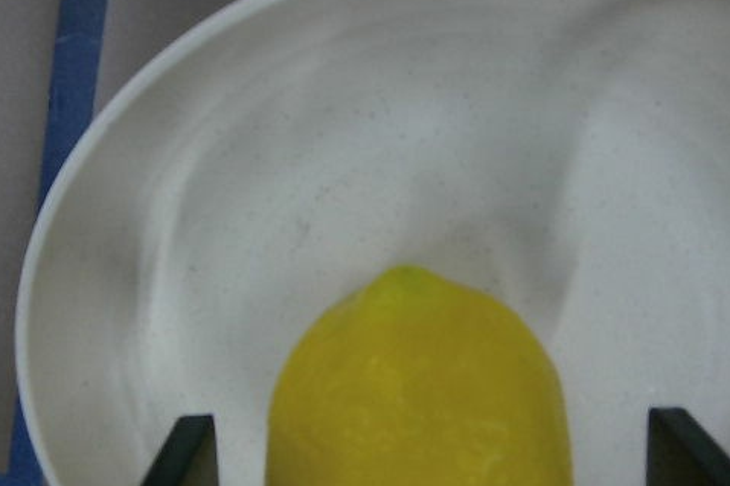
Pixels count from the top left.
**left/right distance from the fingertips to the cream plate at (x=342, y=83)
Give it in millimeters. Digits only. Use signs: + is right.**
-19

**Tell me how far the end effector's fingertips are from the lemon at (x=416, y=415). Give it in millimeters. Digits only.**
48

